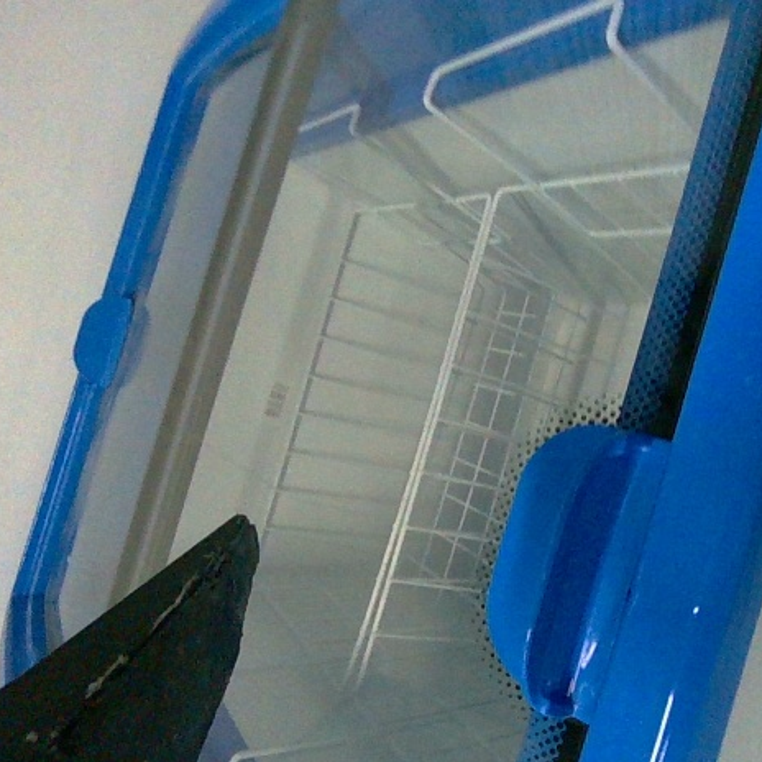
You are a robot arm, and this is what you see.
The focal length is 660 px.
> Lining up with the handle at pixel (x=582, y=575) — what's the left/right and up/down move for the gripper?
Right: 24 mm, then down: 56 mm.
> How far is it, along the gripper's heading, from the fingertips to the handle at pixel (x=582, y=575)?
49 mm.
